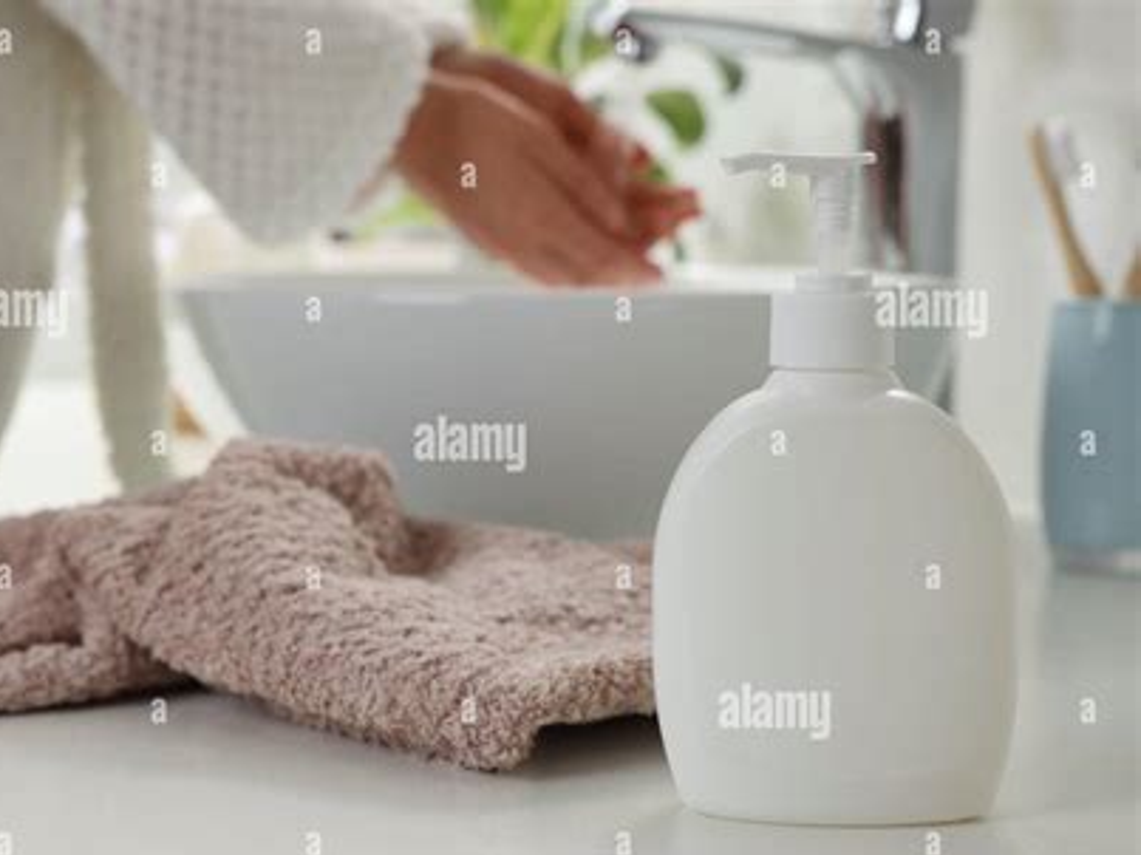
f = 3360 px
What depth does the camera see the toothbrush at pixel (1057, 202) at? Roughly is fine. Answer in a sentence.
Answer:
The toothbrush at pixel (1057, 202) appears at a camera distance of 1551mm.
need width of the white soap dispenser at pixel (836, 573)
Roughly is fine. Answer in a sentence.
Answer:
The white soap dispenser at pixel (836, 573) is roughly 100mm across.
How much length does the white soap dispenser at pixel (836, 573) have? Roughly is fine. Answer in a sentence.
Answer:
In real life, the white soap dispenser at pixel (836, 573) is about 185mm long.
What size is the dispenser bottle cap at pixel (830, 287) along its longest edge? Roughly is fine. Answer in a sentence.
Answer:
The actual length of the dispenser bottle cap at pixel (830, 287) is close to 61mm.
